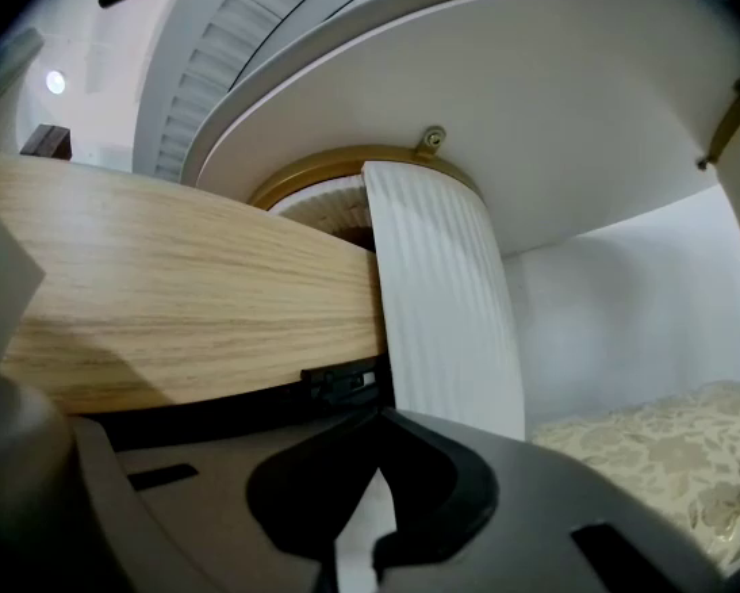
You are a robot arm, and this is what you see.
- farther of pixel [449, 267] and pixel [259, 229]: pixel [449, 267]
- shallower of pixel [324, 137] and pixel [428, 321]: pixel [428, 321]
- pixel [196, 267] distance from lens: 6.8 cm
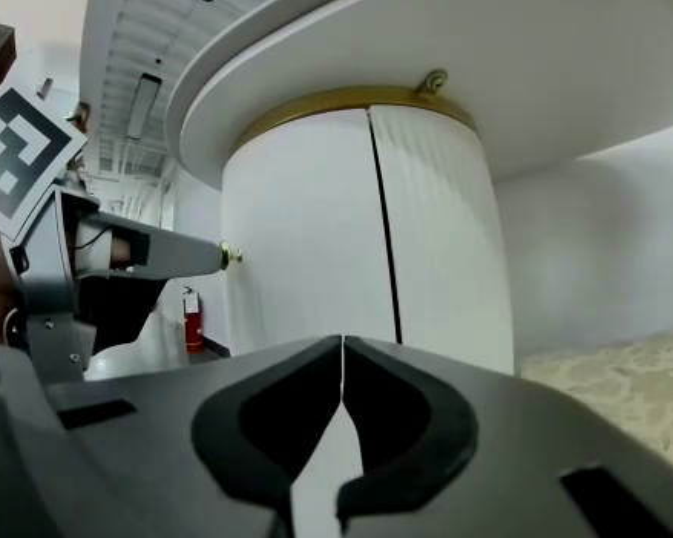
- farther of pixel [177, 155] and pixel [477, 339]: pixel [177, 155]
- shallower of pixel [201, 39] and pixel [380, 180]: pixel [380, 180]
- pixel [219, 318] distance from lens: 147.3 cm
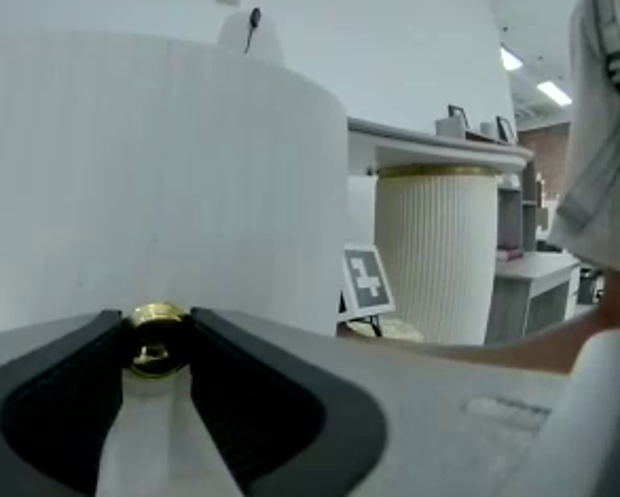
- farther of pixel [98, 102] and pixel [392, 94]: pixel [392, 94]
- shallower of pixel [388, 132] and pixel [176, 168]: pixel [176, 168]
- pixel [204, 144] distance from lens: 11.5 cm
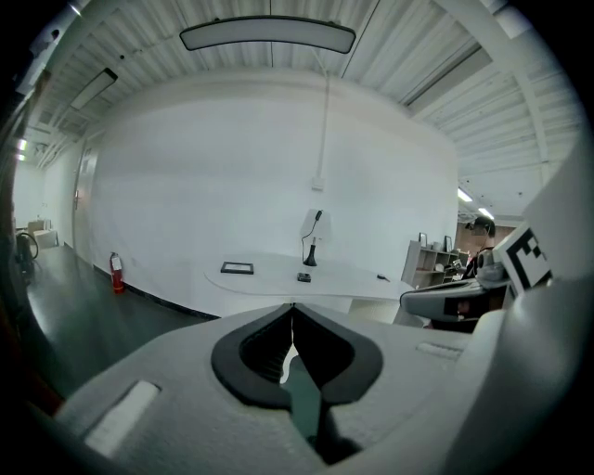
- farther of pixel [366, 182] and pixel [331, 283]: pixel [366, 182]
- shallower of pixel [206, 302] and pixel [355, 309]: pixel [355, 309]
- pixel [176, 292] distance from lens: 104.5 cm
